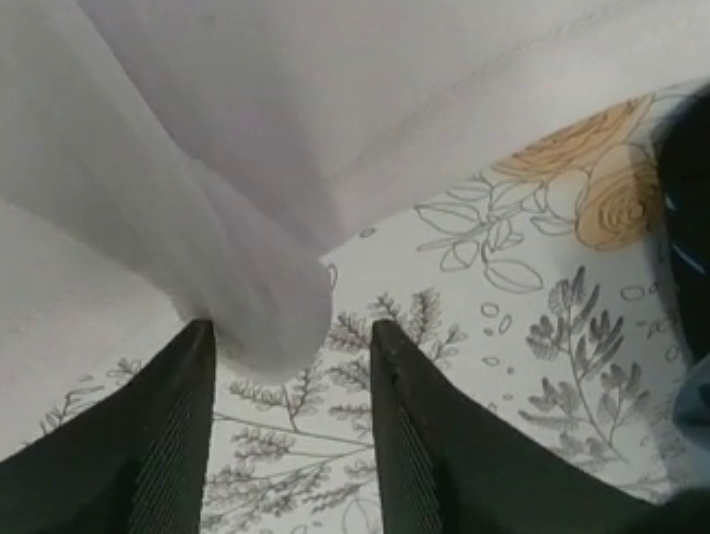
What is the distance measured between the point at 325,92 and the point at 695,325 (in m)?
0.12

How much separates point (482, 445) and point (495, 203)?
102 mm

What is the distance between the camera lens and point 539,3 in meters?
0.15

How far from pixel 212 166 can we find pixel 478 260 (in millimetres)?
74

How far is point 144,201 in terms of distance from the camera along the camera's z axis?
14.3 centimetres

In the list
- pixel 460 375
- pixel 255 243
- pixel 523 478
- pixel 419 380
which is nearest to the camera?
pixel 523 478

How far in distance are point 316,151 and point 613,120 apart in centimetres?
6.6

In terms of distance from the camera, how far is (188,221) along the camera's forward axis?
0.15 metres

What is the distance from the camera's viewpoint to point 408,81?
0.495 feet

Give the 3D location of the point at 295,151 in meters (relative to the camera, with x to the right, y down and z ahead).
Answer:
(-0.011, -0.021, 0.153)

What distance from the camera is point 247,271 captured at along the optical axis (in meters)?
0.16

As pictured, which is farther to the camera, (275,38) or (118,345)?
(118,345)

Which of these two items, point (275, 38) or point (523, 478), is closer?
point (523, 478)

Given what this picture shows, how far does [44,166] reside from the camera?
0.445 feet

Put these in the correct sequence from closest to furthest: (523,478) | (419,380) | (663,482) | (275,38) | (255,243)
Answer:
(523,478) → (419,380) → (275,38) → (255,243) → (663,482)

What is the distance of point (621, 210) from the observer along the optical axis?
20.1cm

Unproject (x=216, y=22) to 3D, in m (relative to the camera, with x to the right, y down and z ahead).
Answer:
(-0.022, -0.038, 0.131)

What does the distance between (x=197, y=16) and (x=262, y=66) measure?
0.01 m

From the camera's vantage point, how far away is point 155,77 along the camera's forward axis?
0.13 meters

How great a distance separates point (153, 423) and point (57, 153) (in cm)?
5.9

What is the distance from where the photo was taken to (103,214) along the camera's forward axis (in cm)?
14.5

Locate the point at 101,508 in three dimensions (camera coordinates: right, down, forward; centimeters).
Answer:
(-2.1, 2.0, 7.0)

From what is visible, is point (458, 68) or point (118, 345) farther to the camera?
point (118, 345)
